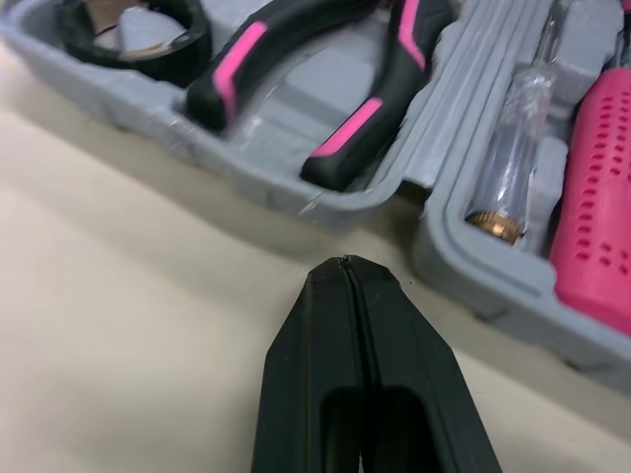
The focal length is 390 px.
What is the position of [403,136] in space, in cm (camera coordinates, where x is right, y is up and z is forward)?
(2.3, 2.7, 10.2)

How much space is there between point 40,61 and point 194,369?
8.6 centimetres

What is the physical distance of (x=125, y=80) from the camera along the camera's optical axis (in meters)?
0.10

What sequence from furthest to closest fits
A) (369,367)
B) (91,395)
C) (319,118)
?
(319,118) → (91,395) → (369,367)

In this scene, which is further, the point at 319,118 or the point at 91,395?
the point at 319,118

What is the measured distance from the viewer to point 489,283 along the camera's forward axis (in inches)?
3.38

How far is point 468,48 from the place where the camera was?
12.5 cm

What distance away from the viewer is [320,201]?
85 mm

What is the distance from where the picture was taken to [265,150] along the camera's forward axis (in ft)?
0.36

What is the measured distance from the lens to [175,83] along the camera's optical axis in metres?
0.11

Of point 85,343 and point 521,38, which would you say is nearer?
point 85,343

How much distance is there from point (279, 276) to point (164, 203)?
0.122ft

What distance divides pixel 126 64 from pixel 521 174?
0.358 ft

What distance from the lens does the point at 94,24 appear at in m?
0.12

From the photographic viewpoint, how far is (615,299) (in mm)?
83

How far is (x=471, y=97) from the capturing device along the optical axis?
112mm

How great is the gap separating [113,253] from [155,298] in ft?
0.05

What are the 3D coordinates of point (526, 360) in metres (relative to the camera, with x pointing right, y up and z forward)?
(0.055, -0.032, 0.099)

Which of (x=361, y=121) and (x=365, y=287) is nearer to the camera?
(x=365, y=287)

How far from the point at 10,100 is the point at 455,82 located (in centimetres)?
13.3

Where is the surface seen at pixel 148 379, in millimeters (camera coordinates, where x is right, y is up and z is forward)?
(-37, -32, 85)

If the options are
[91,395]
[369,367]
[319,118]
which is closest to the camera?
[369,367]
